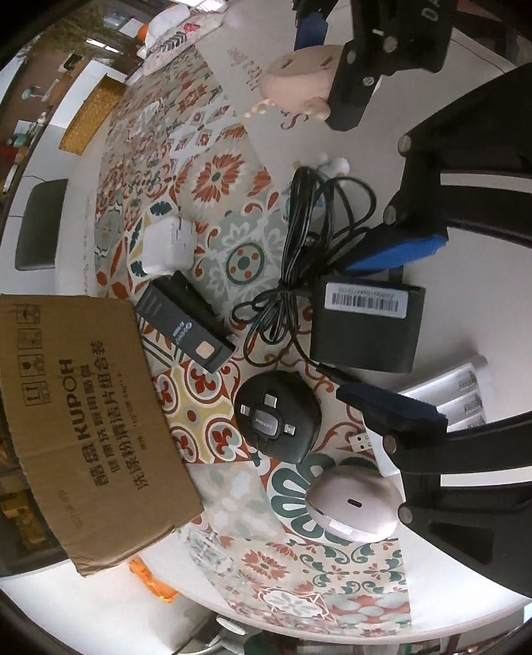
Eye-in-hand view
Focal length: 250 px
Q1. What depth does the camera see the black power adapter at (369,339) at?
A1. 4in

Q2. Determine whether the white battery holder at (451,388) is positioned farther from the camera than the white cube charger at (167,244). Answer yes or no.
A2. no

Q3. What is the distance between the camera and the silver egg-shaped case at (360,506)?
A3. 4in

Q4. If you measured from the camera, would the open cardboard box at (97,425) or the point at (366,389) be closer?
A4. the point at (366,389)

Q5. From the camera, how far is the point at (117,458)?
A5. 6in

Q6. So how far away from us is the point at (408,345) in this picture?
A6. 4in

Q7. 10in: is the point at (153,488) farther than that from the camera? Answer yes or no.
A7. no

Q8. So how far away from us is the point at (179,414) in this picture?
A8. 8in

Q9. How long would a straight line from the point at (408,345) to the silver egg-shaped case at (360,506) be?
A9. 4in

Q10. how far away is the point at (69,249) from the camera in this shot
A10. 16in

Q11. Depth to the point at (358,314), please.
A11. 4in

